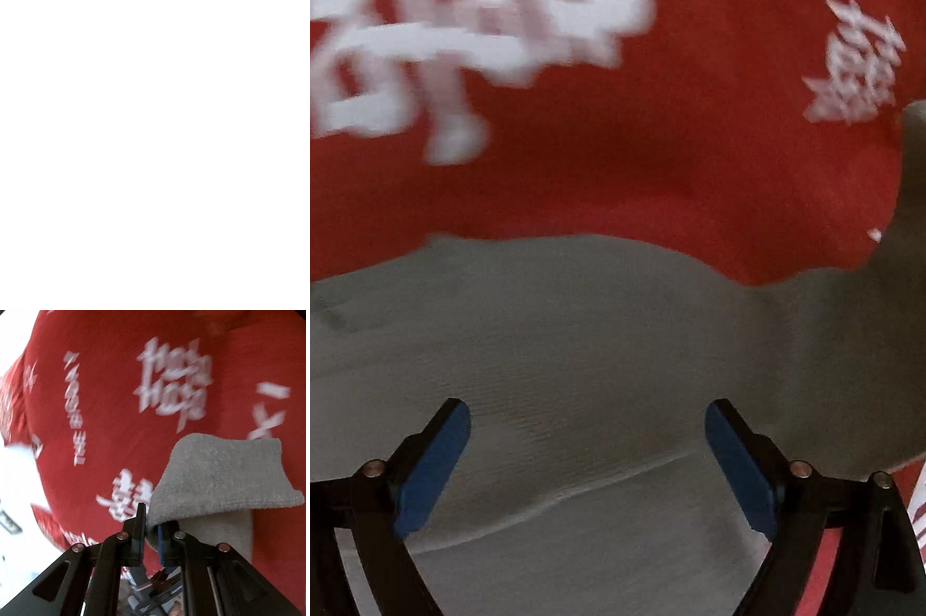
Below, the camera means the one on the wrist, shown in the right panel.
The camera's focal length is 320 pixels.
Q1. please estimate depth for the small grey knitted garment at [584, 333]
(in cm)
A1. 19.4

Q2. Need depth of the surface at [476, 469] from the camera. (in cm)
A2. 15.1

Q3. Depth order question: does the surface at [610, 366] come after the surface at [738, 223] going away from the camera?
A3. No

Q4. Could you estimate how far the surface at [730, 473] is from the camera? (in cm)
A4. 8.7

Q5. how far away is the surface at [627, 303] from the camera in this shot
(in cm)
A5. 20.5

